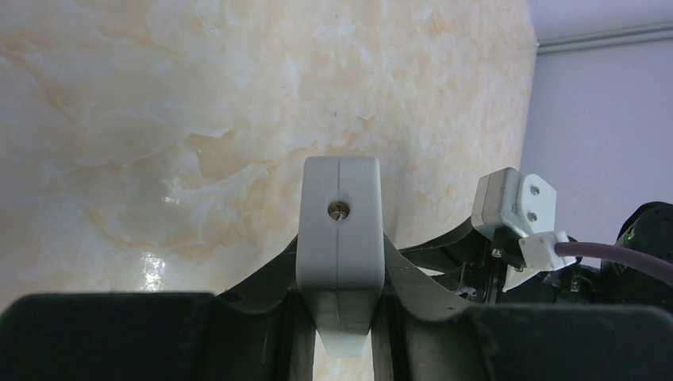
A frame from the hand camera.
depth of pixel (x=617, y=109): 29.9 inches
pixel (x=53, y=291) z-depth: 5.6 inches
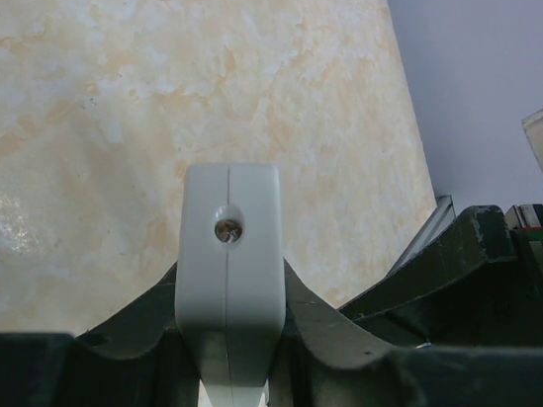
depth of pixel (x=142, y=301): 3.7 inches
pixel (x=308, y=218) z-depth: 16.1 inches
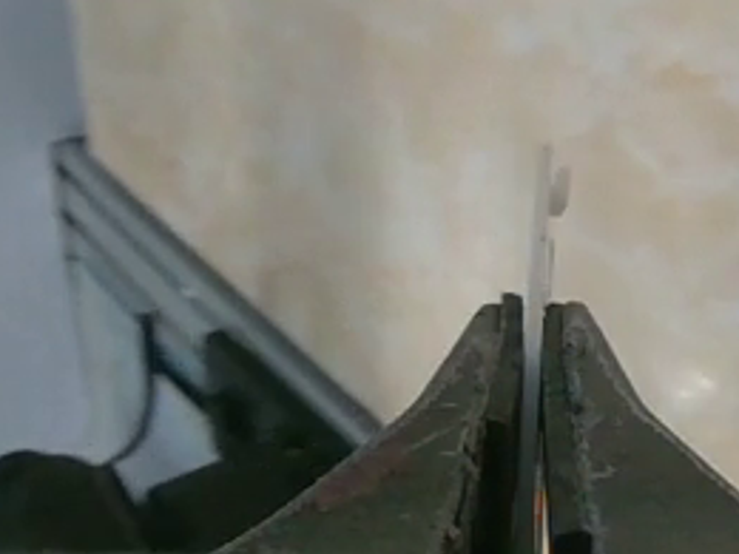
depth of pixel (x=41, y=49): 27.6 inches
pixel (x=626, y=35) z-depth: 11.2 inches
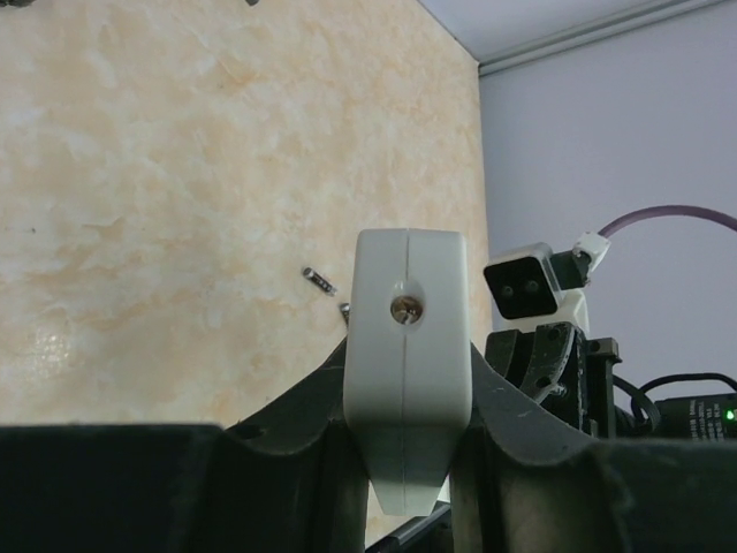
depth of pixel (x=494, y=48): 34.6 inches
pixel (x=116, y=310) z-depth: 13.4 inches
